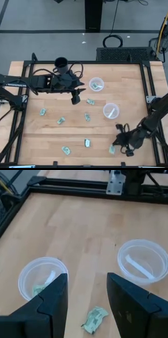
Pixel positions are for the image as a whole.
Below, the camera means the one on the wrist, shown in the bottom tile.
> Estimate how much forward motion is left before the fingertips draw level with the packet @ (94,319). No need to be exact.
7 inches
> up or down in the cam view to aim at the packet @ (94,319)
down
> Relative to my gripper, is the packet @ (94,319) on the left or the right?
right
